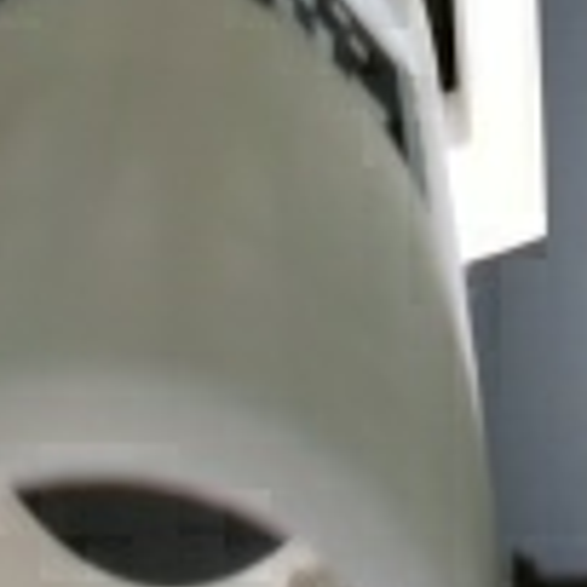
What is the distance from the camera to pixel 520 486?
31.0 cm

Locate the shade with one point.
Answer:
[169,273]

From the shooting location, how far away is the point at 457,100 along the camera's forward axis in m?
0.250

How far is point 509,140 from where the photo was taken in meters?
0.251

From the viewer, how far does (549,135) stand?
0.280 meters

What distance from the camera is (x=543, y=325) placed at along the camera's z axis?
0.295 meters

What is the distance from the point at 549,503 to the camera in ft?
1.021

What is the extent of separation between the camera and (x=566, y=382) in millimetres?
300
